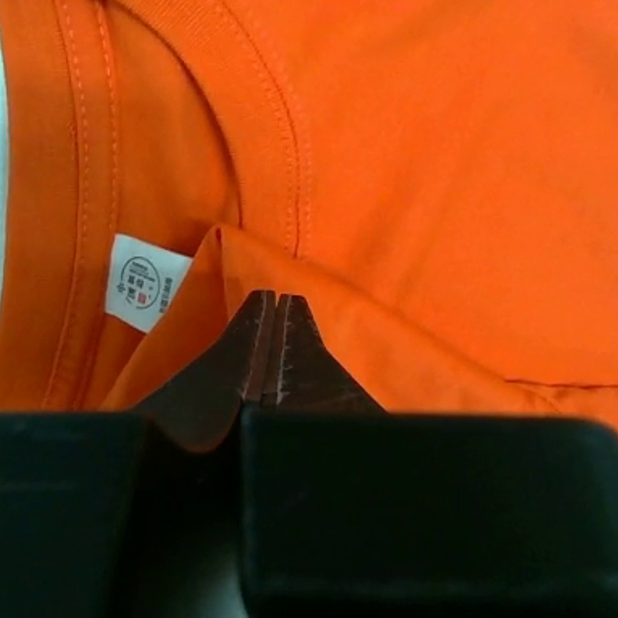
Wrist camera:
Question: Suppose the ribbed neckband and a cup placed at the exact middle of the image trade positions. Which way does the ribbed neckband travel, left or right?
(A) right
(B) left
Answer: (A)

Question: Where, right or left, would the ribbed neckband be in a top-bottom flipped copy of the picture?
(A) left
(B) right
Answer: (A)

